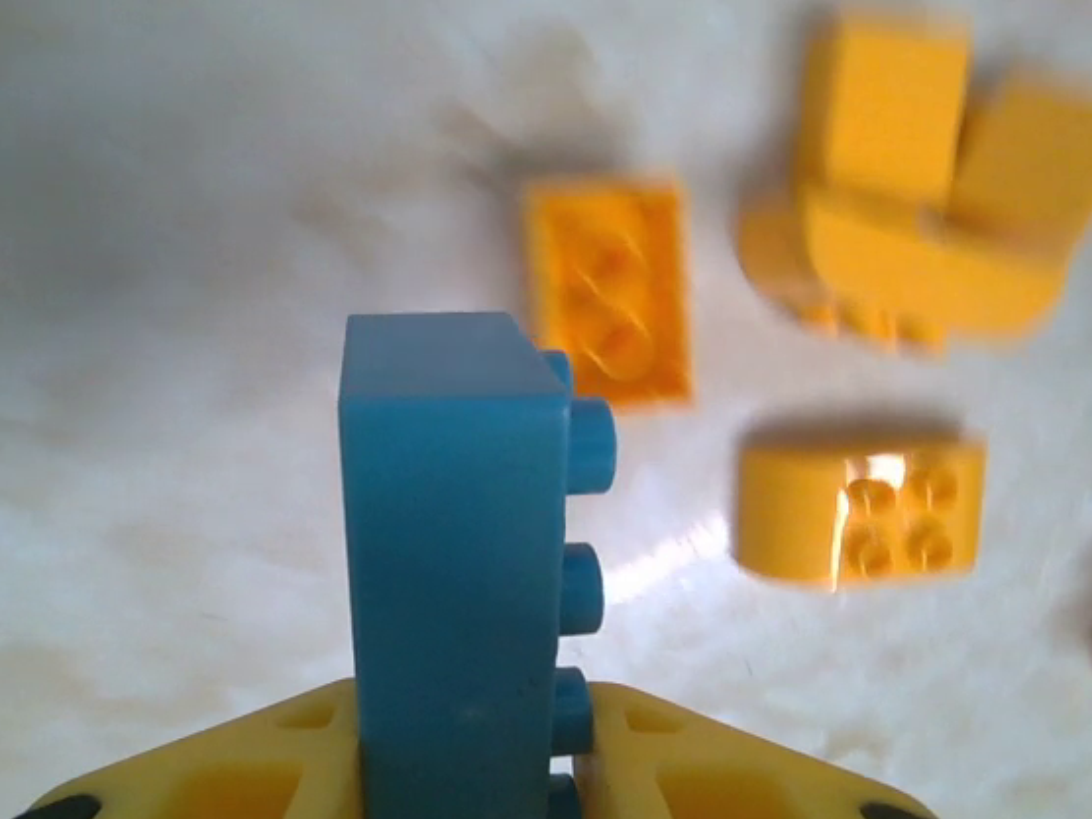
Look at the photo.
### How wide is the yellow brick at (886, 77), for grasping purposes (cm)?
3.5 cm

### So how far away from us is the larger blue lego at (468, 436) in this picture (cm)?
6.7 cm

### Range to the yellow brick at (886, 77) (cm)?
16.8 cm

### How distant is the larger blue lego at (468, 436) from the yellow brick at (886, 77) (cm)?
15.7 cm

